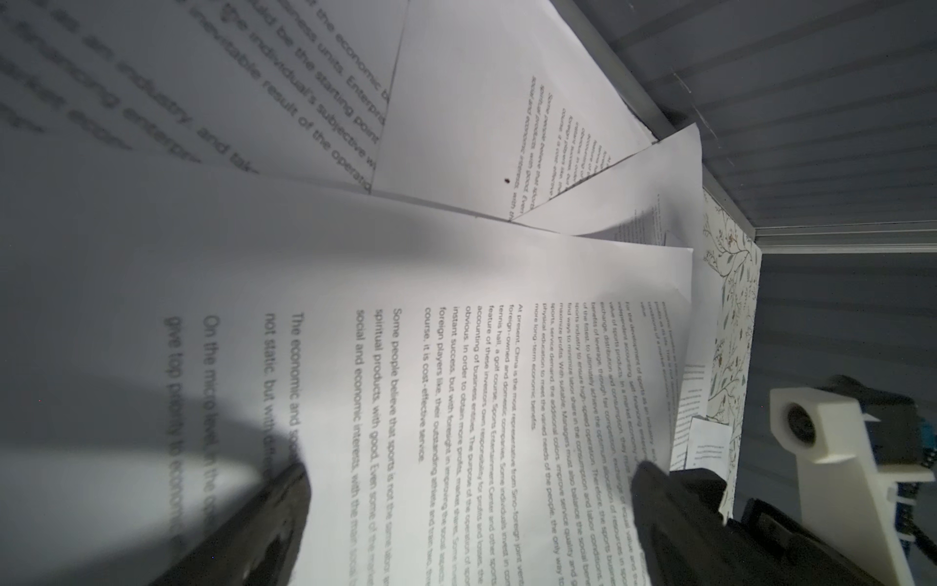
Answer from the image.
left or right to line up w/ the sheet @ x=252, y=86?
Left
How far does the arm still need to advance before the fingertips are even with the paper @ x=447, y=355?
4 cm
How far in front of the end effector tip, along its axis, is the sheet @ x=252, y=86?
3 cm
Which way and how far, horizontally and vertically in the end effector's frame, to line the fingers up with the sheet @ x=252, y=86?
5 cm to the left, 9 cm up
